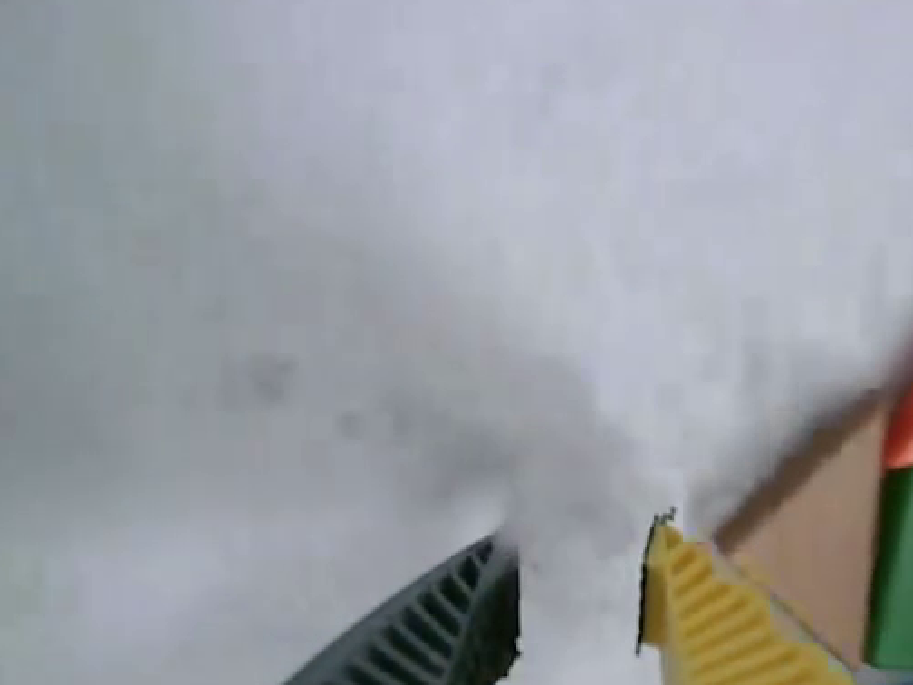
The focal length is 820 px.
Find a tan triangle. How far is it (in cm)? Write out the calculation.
Position in the image: (821, 539)
Edges: (733, 516), (875, 533)
Size in the image = sqrt((875 - 733)^2 + (533 - 516)^2) = 143 px
Real size: about 2.2 cm
Depth = focal length * real size / size in the image = 820 * 2.2 / 143 = 12.6 cm
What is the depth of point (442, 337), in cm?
12.6
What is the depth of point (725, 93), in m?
0.11
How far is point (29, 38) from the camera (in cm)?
11.2
